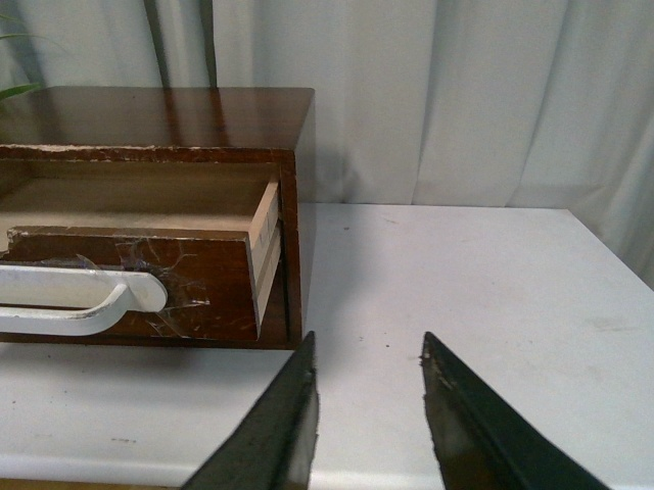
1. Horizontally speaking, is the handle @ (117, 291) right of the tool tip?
no
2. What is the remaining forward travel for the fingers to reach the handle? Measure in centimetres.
Close to 11.5 cm.
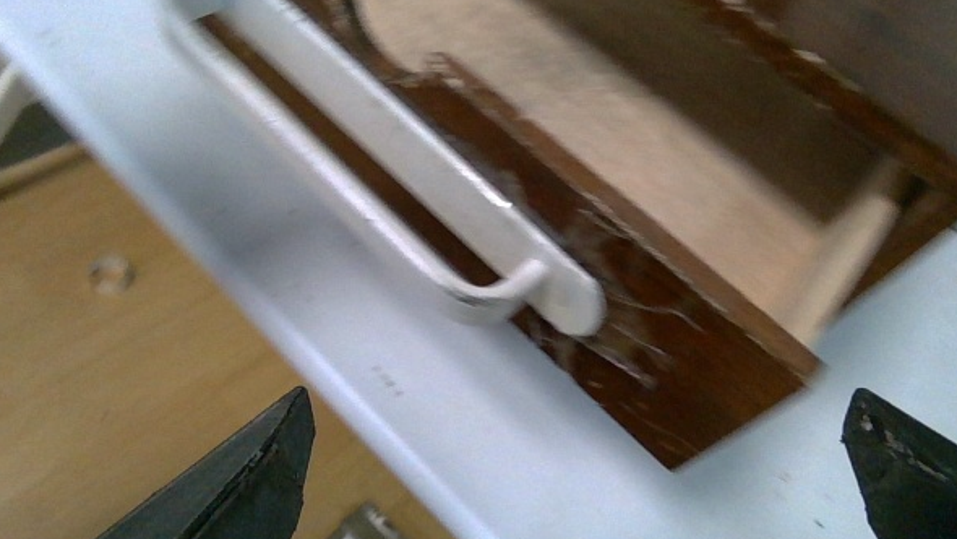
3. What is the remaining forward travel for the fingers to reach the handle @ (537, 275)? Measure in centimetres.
Close to 9.3 cm.
